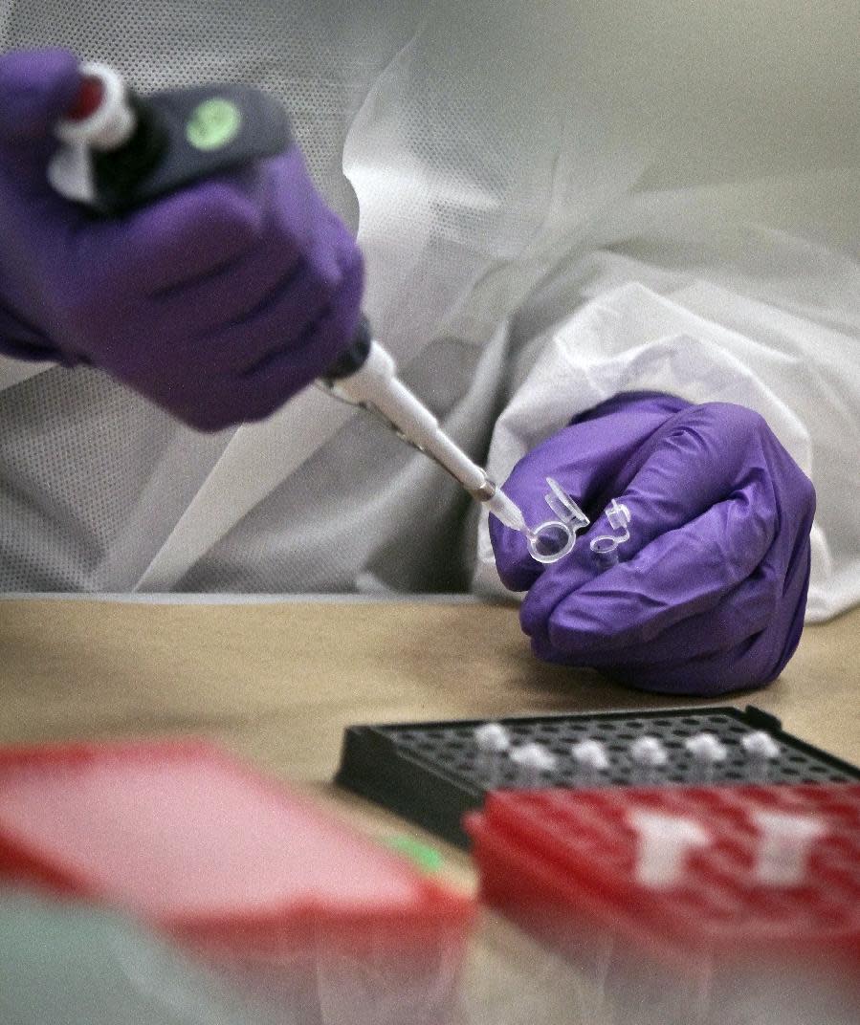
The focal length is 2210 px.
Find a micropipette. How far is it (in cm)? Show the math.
Position in the image: (216, 141)
Endpoints: (81, 68), (561, 556)
Apparent span = √((561 − 81)² + (556 − 68)²) = 685 px
Actual span ≈ 22.0 cm
Distance from the camera = focal length × actual span ÷ apparent span = 2210 × 22.0 ÷ 685 = 71.0 cm
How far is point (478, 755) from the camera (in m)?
0.792
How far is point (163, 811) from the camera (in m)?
0.709
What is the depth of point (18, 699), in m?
0.879
